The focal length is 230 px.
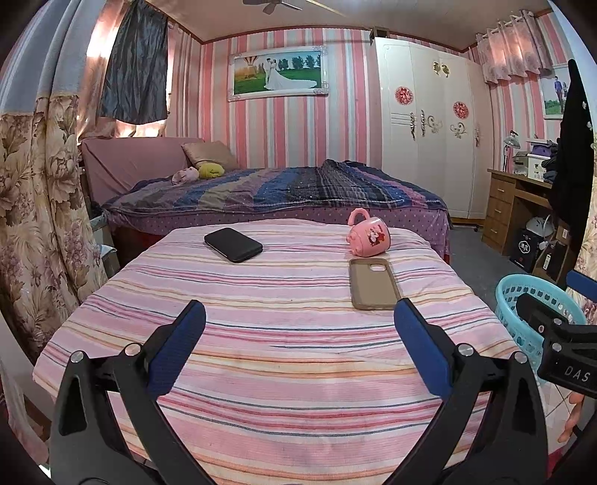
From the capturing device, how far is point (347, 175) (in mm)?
1676

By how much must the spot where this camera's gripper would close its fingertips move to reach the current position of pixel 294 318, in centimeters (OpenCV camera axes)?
(-0.5, 7.4, 16.9)

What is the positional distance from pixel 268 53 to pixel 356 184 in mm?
2557

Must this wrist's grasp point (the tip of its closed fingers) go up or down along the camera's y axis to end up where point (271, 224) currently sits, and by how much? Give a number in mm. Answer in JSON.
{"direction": "up", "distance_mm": 71}

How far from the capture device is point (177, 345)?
0.248 ft

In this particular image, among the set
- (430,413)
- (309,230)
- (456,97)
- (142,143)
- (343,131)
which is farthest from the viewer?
(343,131)

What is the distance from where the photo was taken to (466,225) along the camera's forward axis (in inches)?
88.39

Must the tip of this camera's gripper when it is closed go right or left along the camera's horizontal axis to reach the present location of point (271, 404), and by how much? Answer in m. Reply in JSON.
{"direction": "left", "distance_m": 0.025}

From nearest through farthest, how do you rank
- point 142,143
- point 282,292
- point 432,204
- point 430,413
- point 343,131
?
point 430,413
point 282,292
point 432,204
point 142,143
point 343,131

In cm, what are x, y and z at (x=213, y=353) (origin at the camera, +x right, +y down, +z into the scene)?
(-9.9, 13.6, 23.3)

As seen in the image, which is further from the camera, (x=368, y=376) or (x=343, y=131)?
(x=343, y=131)

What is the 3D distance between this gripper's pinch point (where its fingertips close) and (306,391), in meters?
0.13

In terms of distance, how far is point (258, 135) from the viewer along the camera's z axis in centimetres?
280.0

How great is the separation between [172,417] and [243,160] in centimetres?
310.0

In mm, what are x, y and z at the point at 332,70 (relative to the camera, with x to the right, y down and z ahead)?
(439, -2165, 2394)

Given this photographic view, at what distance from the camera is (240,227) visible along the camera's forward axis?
61.5 centimetres

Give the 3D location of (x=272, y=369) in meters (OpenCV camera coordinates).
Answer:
(-0.027, 0.141, 0.216)

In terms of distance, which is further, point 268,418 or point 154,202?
point 154,202

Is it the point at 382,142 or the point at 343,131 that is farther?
the point at 343,131

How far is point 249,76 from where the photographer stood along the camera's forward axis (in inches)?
98.00

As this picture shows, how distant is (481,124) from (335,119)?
1911 millimetres

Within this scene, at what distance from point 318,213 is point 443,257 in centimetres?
67.4

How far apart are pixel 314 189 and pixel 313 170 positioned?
115.5 cm

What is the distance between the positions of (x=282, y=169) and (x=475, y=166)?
7.550 ft

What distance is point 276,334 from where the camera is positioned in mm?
270

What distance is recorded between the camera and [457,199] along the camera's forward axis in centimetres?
222.2

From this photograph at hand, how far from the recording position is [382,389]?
18.3cm
